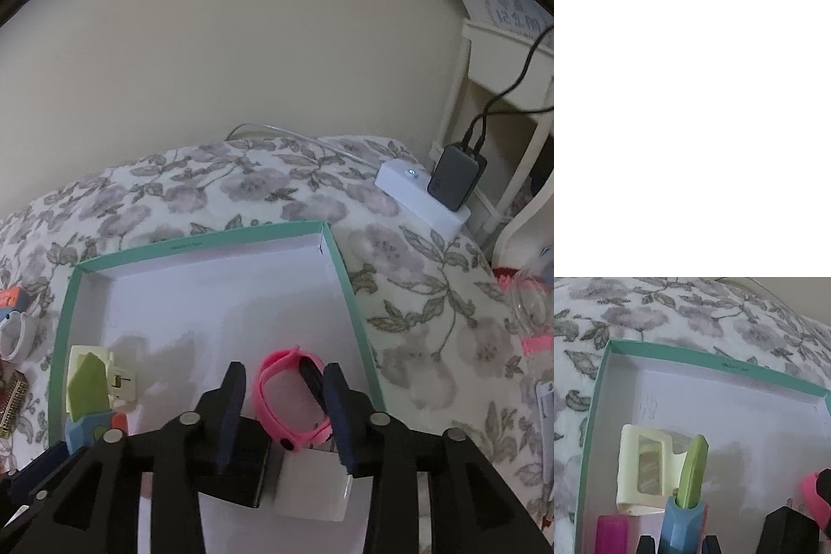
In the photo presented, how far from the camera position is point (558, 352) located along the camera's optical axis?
0.726 ft

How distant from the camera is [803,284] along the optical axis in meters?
0.417

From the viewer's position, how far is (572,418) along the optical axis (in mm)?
189

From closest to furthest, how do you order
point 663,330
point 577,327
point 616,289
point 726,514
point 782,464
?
1. point 726,514
2. point 782,464
3. point 577,327
4. point 663,330
5. point 616,289

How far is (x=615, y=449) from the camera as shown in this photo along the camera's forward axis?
0.181m

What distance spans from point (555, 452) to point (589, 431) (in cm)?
3.4

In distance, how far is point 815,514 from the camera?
0.558ft

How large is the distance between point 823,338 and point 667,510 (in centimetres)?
42.9

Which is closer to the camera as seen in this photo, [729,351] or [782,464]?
[782,464]

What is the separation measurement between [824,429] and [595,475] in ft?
0.762

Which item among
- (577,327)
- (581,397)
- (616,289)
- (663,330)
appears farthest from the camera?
(616,289)

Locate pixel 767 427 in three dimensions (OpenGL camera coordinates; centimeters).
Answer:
(7.0, -0.9, -23.9)

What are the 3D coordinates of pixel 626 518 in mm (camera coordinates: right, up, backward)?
(-41, -63, -151)

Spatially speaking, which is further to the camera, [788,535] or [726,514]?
[726,514]

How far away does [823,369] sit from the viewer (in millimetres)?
348

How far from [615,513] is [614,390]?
0.101 meters

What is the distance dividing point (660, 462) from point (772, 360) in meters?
0.215

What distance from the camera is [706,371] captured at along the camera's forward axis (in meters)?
0.242

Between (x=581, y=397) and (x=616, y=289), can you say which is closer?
(x=581, y=397)

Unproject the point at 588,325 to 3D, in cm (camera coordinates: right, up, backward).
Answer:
(-10.4, 9.9, -25.0)

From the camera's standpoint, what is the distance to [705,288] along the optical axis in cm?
36.6

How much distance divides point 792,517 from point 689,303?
28.1cm

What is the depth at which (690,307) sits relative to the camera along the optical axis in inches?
12.60
